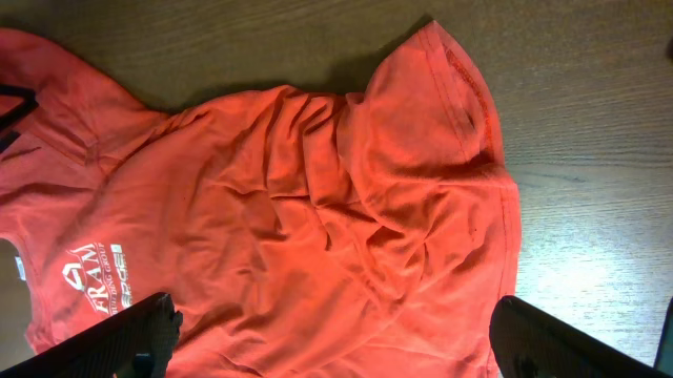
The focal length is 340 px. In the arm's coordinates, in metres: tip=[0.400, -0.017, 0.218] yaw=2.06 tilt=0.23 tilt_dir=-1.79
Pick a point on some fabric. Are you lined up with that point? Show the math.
Fabric: pixel (305, 209)
Going straight down, the gripper lands at: (377, 164)
Offset right in the picture: about -0.064 m
Offset up in the picture: about -0.046 m
Picture right, in the arm's axes = (cos(yaw), sin(yaw)) = (cos(2.06), sin(2.06)) = (-0.470, 0.883)
Picture up, in the arm's axes = (-sin(yaw), cos(yaw)) = (-0.883, -0.470)
Move = offset right * picture right + offset up * picture up = -0.064 * (-0.470, 0.883) + (-0.046) * (-0.883, -0.470) = (0.071, -0.035) m
New position = tip + move = (0.400, -0.017) + (0.071, -0.035) = (0.471, -0.052) m
Length of the move = sqrt(0.071^2 + (-0.035)^2) = 0.079 m
Lined up (within 0.02 m)? 0.079 >= 0.02, so no
